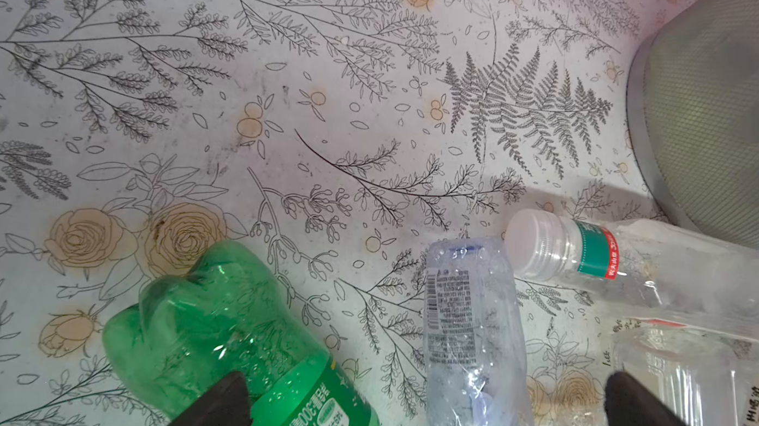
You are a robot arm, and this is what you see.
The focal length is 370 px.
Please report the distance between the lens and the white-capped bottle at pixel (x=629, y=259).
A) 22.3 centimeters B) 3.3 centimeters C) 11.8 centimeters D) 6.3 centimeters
A)
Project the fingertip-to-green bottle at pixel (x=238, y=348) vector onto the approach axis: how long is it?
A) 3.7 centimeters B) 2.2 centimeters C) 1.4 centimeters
A)
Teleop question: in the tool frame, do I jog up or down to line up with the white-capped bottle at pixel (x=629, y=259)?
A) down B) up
A)
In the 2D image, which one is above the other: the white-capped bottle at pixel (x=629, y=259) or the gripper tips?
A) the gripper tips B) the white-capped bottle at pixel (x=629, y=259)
B)
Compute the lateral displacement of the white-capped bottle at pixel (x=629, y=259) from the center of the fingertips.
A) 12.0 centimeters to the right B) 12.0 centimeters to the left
A)
